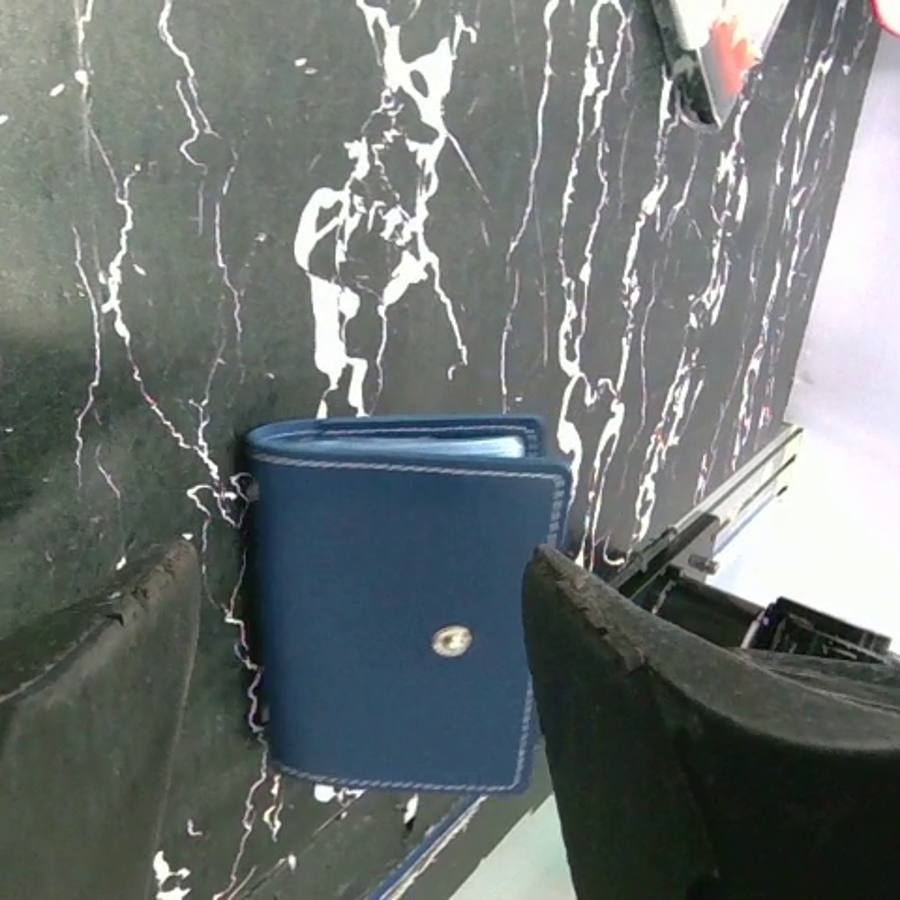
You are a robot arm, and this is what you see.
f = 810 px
How far away from the viewer does the card holder @ (405, 600) sit?
A) 8 inches
B) 4 inches
-> A) 8 inches
Say whether the arm needs to shift left or right to align with the card holder @ (405, 600).
A) left
B) right
-> B) right
